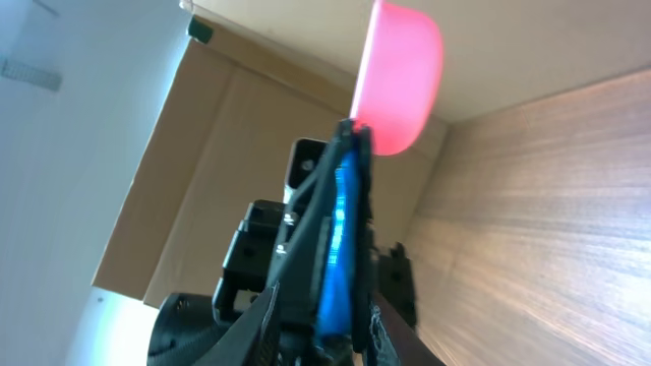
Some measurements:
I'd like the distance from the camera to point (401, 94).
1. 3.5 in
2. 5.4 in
2.
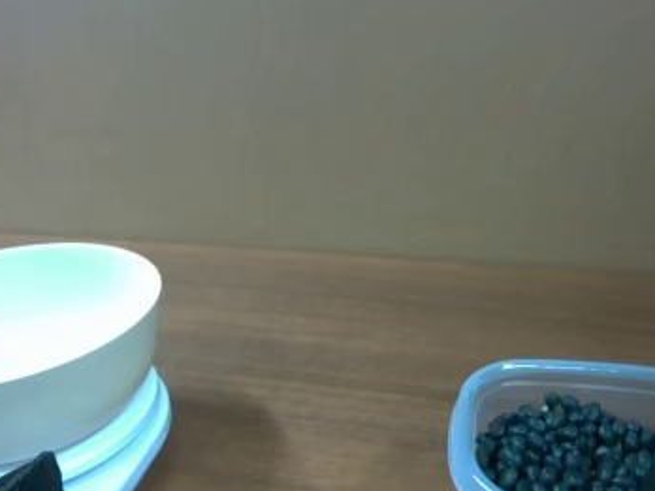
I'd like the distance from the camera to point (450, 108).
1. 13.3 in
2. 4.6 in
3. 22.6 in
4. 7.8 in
3.
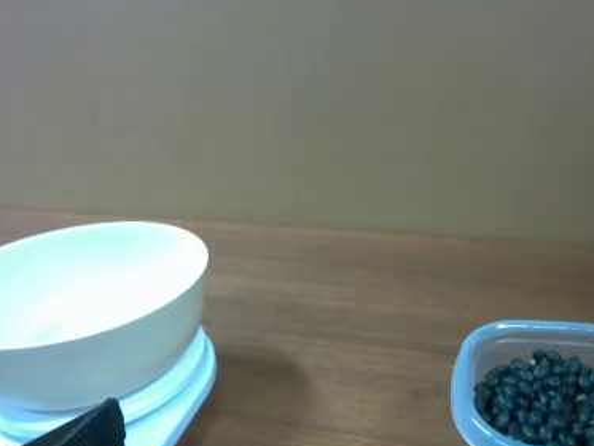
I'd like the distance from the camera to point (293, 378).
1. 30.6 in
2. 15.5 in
2.
